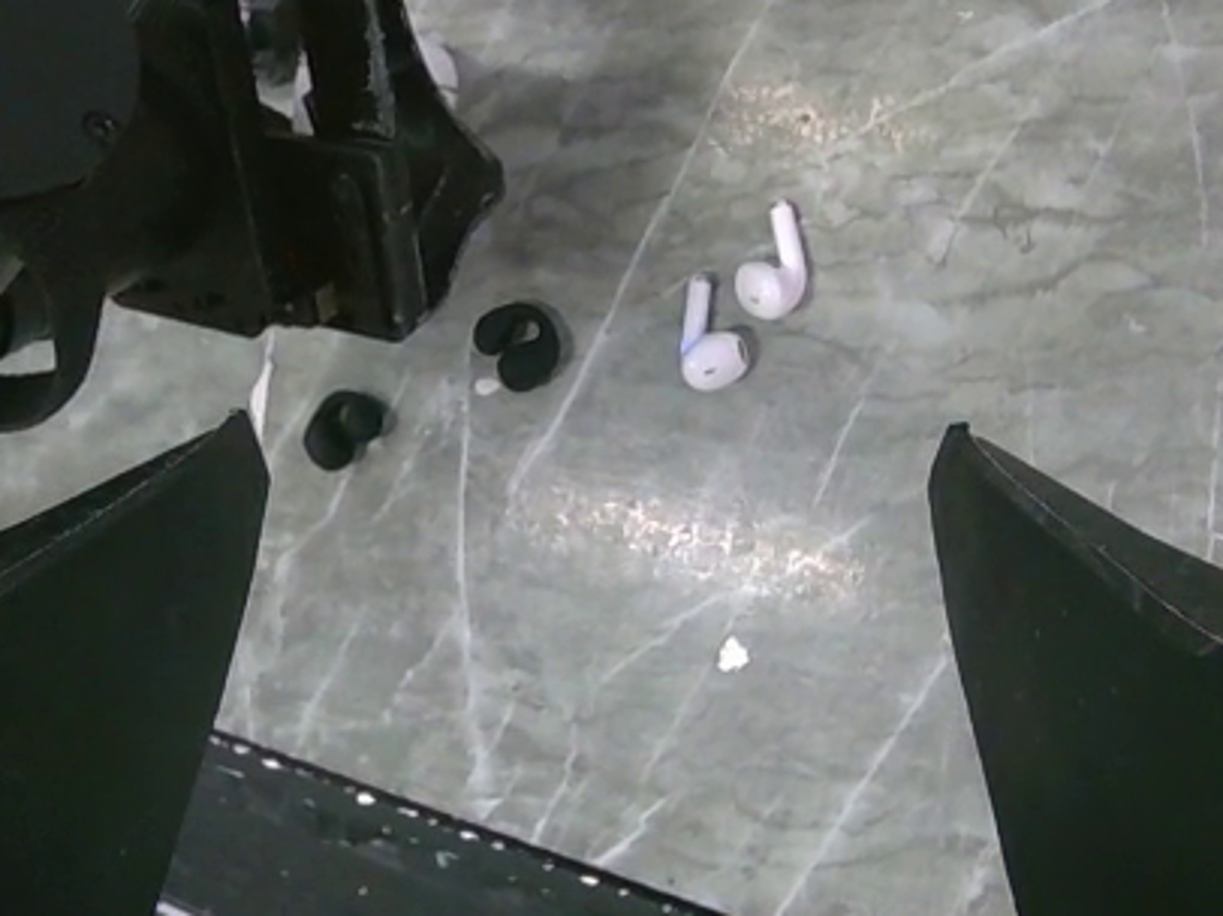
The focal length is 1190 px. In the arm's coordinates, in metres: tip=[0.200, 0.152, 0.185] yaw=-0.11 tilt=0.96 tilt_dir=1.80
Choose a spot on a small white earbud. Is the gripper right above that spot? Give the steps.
Small white earbud: pixel (769, 287)
Where the gripper would land: (910, 388)
Error right in the picture ≈ -0.034 m
Error up in the picture ≈ 0.026 m
Picture right, in the arm's axes = (cos(yaw), sin(yaw)) = (cos(-0.11), sin(-0.11)) = (0.994, -0.110)
Picture up, in the arm's axes = (-sin(yaw), cos(yaw)) = (0.110, 0.994)
Move = error right × picture right + error up × picture up = -0.034 × (0.994, -0.110) + 0.026 × (0.110, 0.994) = (-0.031, 0.030) m
New position = tip + move = (0.200, 0.152) + (-0.031, 0.030) = (0.169, 0.182) m
Distance to move = √((-0.031)² + 0.030²) = 0.043 m
Lined up (within 0.02 m)? 0.043 ≥ 0.02, so no
